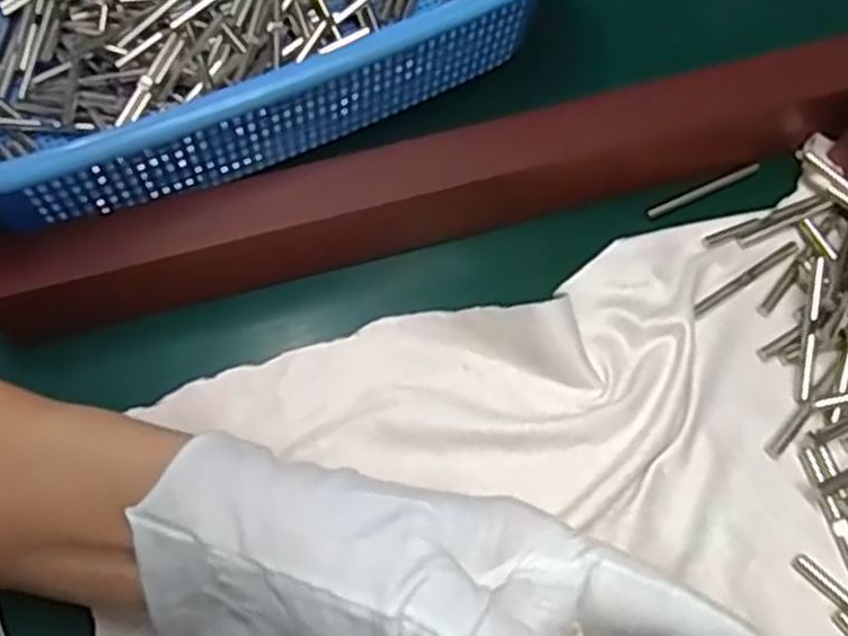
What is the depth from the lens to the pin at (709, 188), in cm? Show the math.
Edge pixels: (646, 216), (760, 166)
Actual size across the line of sight ≈ 5.1 cm
Size in pixels = √((760 − 646)² + (216 − 166)²) = 124 px
Focal length ≈ 830 px
Depth = focal length × actual size / size in pixels = 830 × 5.1 / 124 = 34.1 cm
